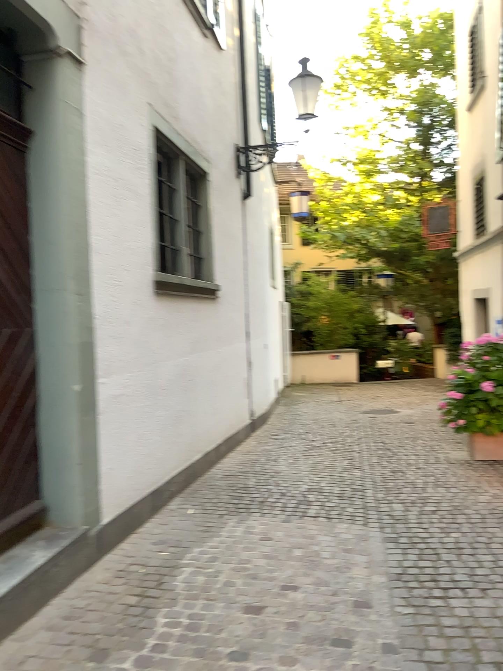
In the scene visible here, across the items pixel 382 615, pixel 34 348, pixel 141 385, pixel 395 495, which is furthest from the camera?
pixel 395 495

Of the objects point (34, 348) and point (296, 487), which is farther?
point (296, 487)

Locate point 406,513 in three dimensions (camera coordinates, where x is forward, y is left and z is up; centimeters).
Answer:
(411, -114, -136)

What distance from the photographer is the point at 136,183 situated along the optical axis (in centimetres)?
424

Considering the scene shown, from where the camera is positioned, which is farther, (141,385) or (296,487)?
(296,487)

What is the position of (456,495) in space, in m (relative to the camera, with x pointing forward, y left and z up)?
(4.52, -1.66, -1.35)

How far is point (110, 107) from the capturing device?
381cm

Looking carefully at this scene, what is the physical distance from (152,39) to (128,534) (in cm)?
393

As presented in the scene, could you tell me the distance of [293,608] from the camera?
2703 mm

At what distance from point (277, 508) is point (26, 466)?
6.41 ft

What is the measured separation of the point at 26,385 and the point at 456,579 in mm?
2568

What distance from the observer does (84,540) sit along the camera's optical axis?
3219mm

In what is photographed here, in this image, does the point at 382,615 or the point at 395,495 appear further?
the point at 395,495

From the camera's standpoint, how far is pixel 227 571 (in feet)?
10.2

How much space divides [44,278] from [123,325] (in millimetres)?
885

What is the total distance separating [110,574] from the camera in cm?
306

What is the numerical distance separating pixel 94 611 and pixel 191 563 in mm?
684

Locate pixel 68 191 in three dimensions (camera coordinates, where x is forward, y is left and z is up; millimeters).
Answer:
(3207, 1043, 783)

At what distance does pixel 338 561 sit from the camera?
10.7 feet

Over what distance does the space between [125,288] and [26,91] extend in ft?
4.62

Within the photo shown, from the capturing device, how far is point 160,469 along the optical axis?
4.54 metres

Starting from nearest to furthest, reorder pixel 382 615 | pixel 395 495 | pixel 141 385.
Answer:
pixel 382 615
pixel 141 385
pixel 395 495

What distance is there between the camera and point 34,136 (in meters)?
3.11
